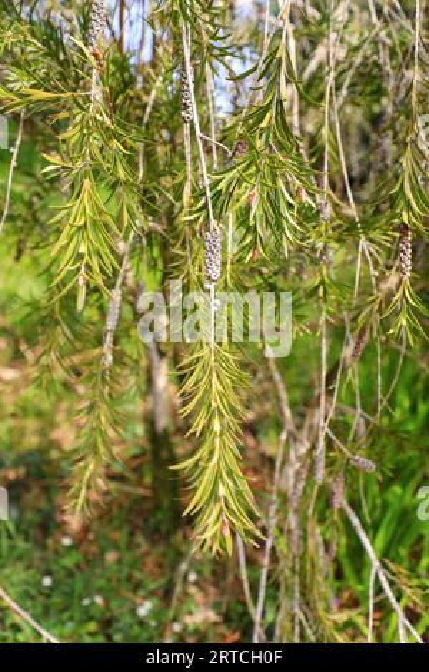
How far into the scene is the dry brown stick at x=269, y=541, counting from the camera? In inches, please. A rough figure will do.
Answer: Approx. 45 in
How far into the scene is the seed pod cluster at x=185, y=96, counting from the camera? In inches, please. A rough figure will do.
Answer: Approx. 32 in
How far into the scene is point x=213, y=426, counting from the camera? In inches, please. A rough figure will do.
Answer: Approx. 31 in
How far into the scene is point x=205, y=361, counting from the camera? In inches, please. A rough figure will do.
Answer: Approx. 31 in
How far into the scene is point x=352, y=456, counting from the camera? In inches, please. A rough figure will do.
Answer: Approx. 41 in
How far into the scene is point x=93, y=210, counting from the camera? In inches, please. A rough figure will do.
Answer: Approx. 30 in
